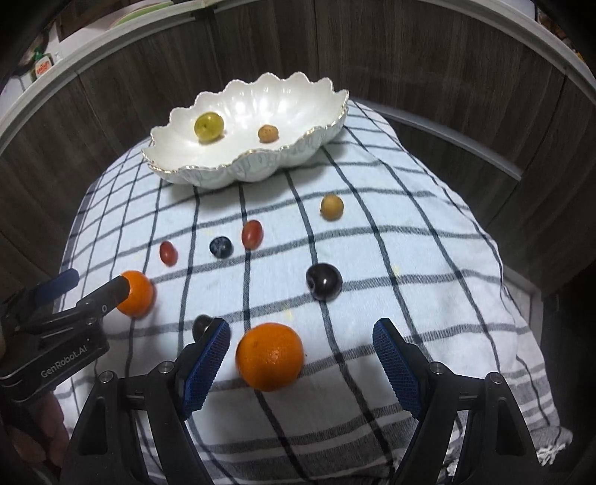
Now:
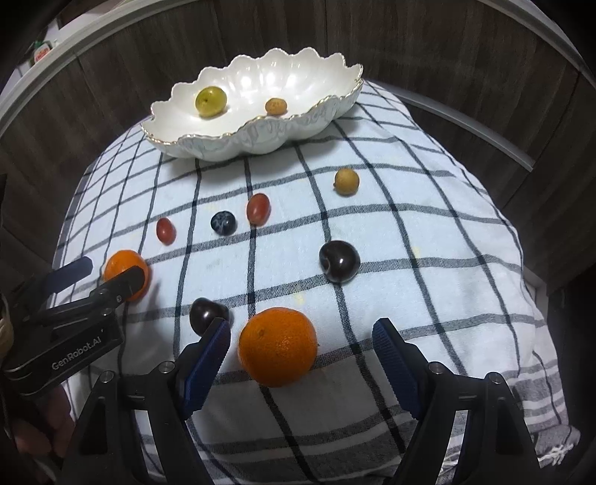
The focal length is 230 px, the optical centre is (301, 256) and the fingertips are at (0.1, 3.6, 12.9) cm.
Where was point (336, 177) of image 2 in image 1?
[322, 203]
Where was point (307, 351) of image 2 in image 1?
[296, 360]
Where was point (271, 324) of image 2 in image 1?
[264, 336]
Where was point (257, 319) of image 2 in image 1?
[252, 333]
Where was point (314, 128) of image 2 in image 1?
[302, 157]
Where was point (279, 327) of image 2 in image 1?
[270, 339]
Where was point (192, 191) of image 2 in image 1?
[191, 216]
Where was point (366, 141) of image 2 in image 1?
[352, 165]
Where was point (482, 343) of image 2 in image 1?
[459, 351]
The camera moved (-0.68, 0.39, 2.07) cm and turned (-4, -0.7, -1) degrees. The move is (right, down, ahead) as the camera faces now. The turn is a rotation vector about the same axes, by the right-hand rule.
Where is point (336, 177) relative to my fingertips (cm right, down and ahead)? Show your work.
Match in image 1: (322, 203)
Lens distortion: too large to triangulate
Estimated depth ≈ 18.7 cm
Right of the camera ≈ 3.0 cm
Down from the camera ≈ -6.8 cm
From the fingertips = (right, down, depth) − fingertips = (3.0, -6.8, 18.7) − (0.1, 3.6, 12.9) = (2.9, -10.4, 5.8) cm
Would closing now pinch that exact spot? no
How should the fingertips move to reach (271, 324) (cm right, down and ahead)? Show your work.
Match in image 1: (264, 336)
Lens distortion: small
Corrected for the turn = (264, 336) rotated by (4, 0.7, 1) degrees = (266, 318)
Disparity in y = 318 − 324 = -6 px, too small to triangulate
Estimated depth ≈ 11.6 cm
Right of the camera = (x − centre x) × depth ÷ focal length = (271 − 301) × 11.6 ÷ 230 = -1.5 cm
Down from the camera = (y − centre y) × depth ÷ focal length = (324 − 256) × 11.6 ÷ 230 = 3.4 cm
From the fingertips = (right, down, depth) − fingertips = (-1.5, 3.4, 11.6) − (0.1, 3.6, 12.9) = (-1.6, -0.2, -1.3) cm
Would closing now pinch that exact spot? yes
